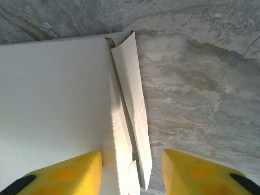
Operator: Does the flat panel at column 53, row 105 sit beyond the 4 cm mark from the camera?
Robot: yep
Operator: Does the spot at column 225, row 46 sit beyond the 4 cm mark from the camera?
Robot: yep
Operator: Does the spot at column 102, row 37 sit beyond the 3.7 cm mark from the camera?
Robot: yep
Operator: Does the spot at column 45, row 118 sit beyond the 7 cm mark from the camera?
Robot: yep
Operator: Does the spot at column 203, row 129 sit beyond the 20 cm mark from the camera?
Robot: nope
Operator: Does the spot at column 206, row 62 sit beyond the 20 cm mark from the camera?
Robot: nope
